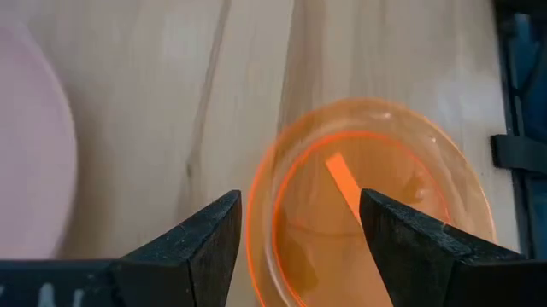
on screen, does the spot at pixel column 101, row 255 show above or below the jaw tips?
Below

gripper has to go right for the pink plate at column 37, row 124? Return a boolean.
False

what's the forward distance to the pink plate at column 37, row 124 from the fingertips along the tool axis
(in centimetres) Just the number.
3.5

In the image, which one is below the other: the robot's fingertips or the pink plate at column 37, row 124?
The robot's fingertips

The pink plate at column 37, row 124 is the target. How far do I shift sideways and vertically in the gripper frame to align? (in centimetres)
12.7 left, 2.4 up

